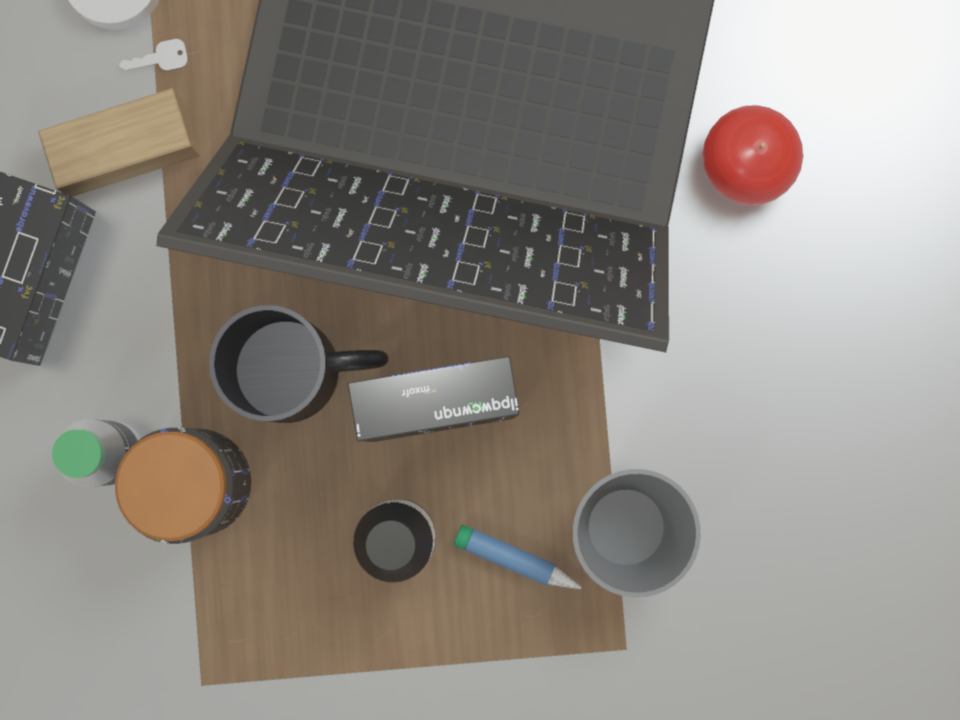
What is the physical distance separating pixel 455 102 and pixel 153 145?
203 mm

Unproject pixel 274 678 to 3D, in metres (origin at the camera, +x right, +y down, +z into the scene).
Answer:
(-0.138, 0.214, 1.172)

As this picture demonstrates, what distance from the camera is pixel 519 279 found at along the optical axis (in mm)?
1048

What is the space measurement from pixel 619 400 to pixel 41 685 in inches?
17.09

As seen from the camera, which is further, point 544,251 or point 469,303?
point 544,251

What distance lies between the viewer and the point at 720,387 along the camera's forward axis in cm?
118.3

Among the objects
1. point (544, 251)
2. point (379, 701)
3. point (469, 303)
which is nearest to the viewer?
point (469, 303)

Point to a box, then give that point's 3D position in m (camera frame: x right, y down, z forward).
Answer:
(433, 400), at (-0.027, 0.023, 1.001)

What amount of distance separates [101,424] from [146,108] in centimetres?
21.2

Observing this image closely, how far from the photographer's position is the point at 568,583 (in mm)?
1165

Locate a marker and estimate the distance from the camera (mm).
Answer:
(511, 558), 1161 mm

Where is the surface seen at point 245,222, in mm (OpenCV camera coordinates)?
(-141, -83, 1049)

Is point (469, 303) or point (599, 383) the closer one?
point (469, 303)

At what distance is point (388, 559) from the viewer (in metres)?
1.07

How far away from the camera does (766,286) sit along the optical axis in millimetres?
1186

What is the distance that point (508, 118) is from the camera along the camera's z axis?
1178 mm

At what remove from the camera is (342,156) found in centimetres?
117.7

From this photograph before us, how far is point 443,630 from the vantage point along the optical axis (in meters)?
1.17

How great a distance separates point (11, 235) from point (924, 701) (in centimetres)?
67.6
